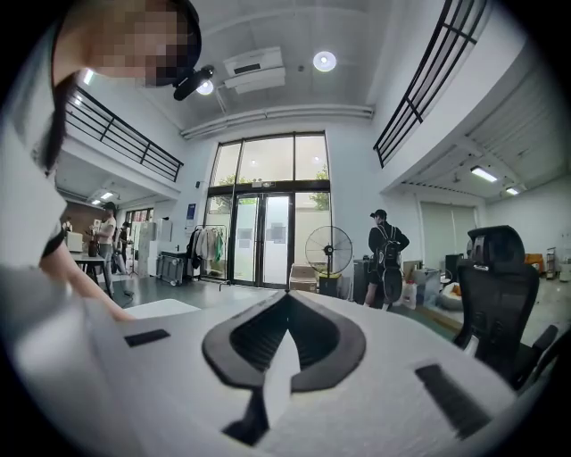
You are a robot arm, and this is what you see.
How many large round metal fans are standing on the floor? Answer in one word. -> One
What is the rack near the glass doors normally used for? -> It is normally used for hanging clothes.
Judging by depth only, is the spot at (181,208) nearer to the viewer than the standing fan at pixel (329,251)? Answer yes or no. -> no
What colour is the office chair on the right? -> The office chair on the right is black.
